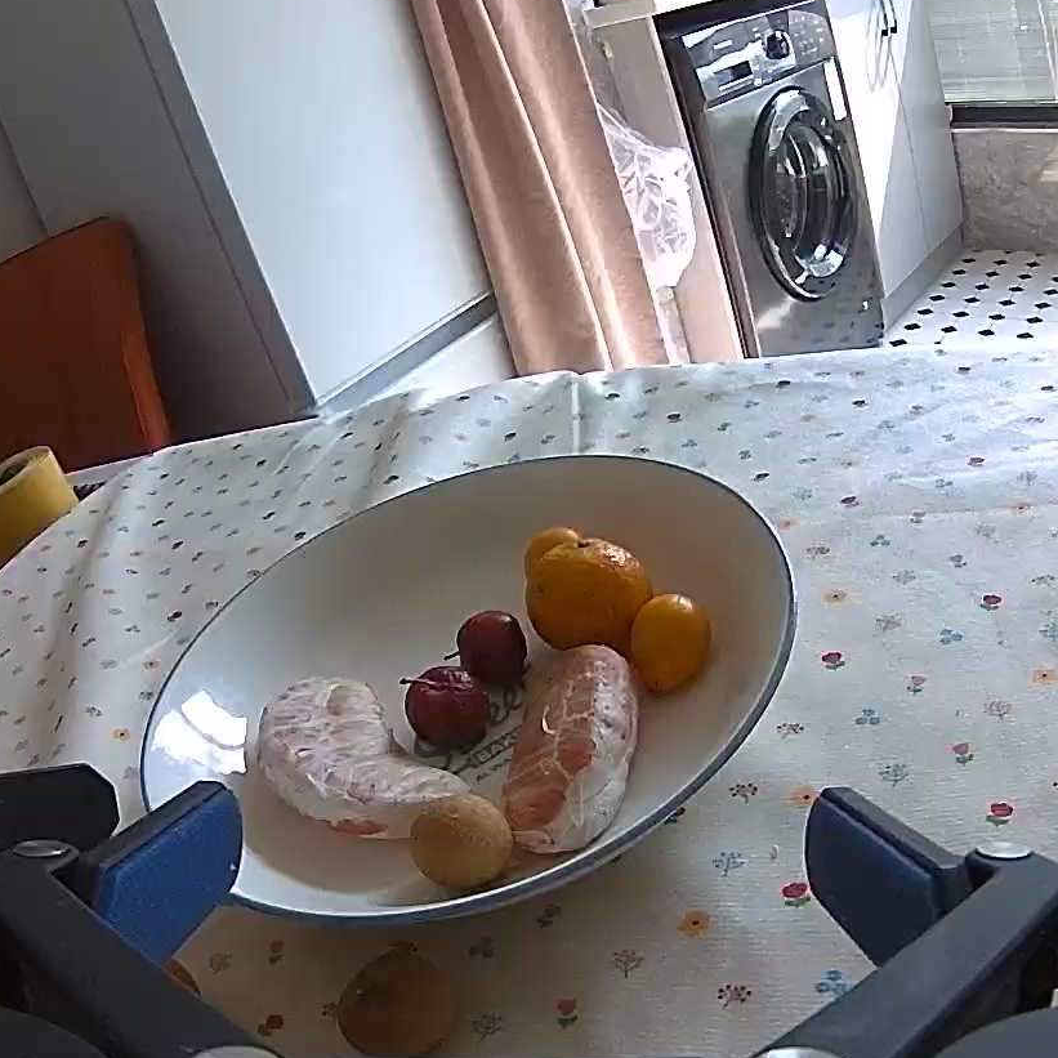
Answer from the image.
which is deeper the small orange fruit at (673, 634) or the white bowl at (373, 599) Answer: the white bowl
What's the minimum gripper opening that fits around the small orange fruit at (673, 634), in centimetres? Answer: 2.3 centimetres
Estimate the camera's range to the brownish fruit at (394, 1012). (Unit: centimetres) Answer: 20.6 centimetres
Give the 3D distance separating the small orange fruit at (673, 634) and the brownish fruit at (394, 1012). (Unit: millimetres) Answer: 135 millimetres
